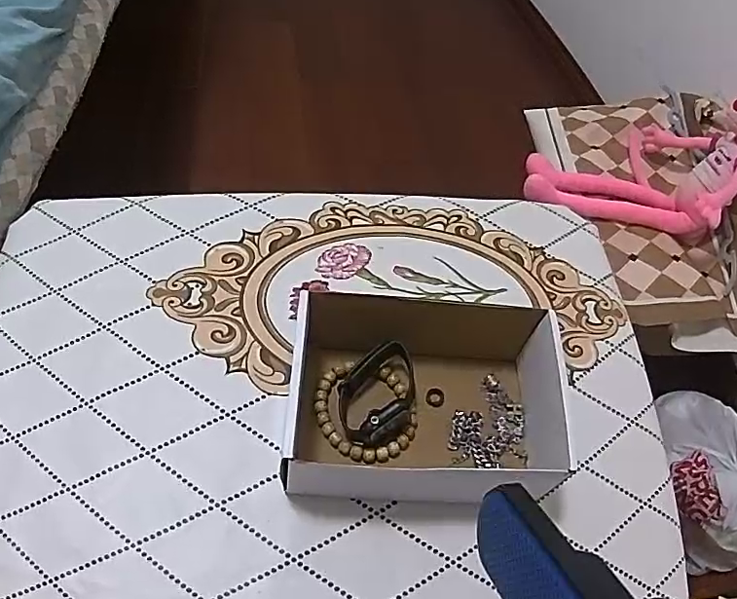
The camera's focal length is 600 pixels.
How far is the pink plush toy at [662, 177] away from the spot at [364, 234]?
73.0 centimeters
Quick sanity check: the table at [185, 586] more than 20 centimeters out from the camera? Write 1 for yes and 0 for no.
1
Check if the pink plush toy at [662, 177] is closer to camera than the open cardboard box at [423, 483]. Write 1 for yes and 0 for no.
0
